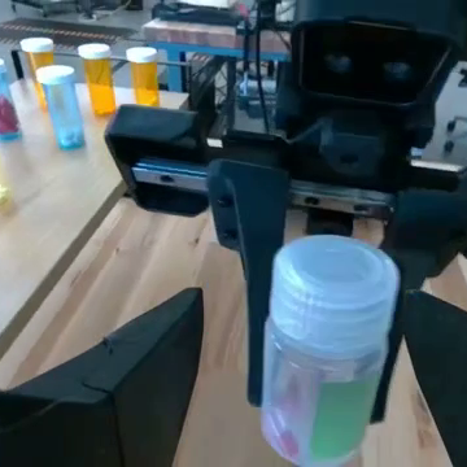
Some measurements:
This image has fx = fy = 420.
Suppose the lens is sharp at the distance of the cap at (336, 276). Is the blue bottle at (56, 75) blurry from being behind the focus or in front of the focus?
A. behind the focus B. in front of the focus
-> A
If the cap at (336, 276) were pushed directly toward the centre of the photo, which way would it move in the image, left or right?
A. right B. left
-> B
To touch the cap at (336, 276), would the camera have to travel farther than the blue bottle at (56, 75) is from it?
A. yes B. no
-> B
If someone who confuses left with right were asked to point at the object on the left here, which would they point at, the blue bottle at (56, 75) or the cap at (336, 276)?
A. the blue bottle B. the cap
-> B
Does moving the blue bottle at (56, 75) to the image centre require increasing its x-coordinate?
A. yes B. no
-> A
